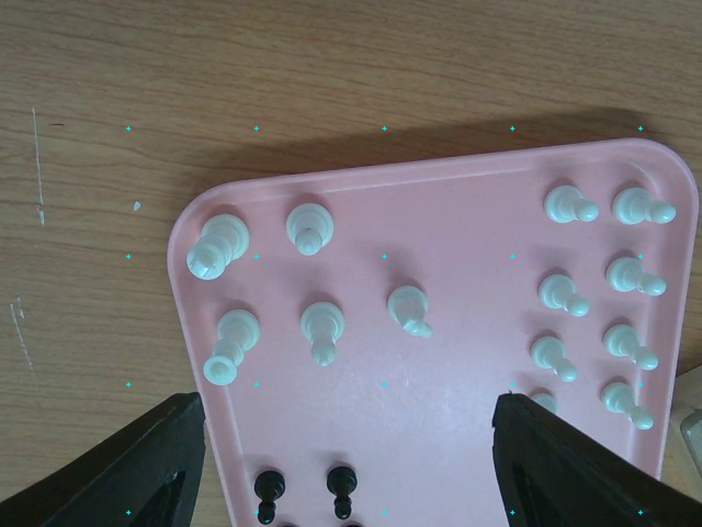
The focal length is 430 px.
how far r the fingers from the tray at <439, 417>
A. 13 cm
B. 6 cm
A. 13 cm
